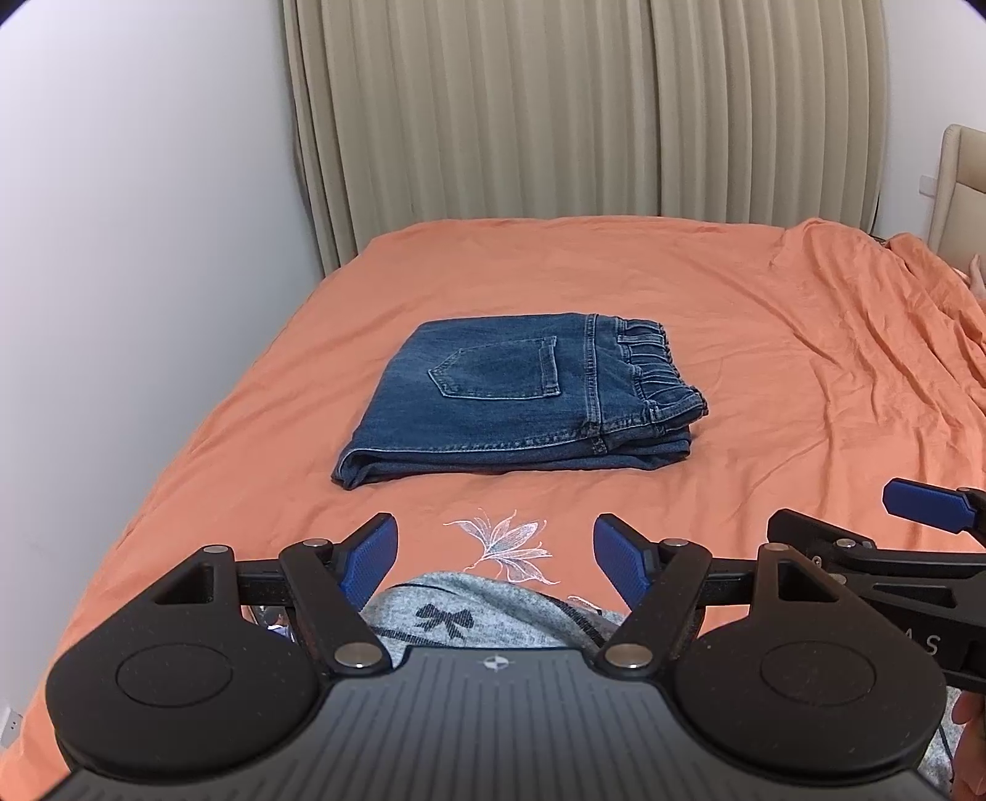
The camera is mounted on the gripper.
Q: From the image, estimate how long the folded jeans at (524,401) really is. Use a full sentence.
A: The span of the folded jeans at (524,401) along its longest direction is 38.0cm.
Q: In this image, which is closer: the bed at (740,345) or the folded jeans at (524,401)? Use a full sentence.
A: Between the bed at (740,345) and the folded jeans at (524,401), the one closer to the camera is the folded jeans.
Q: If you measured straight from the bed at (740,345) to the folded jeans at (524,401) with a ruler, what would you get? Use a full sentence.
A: A straight line from the bed at (740,345) to the folded jeans at (524,401) would be 37.8cm long.
